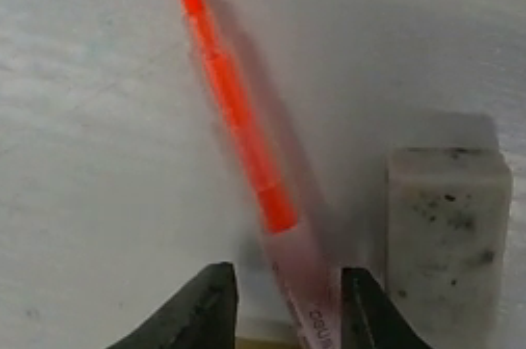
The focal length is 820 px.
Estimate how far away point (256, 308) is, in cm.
16.0
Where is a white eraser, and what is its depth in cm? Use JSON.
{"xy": [448, 229], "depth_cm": 14.0}
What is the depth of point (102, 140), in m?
0.14
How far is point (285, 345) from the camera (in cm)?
16.4
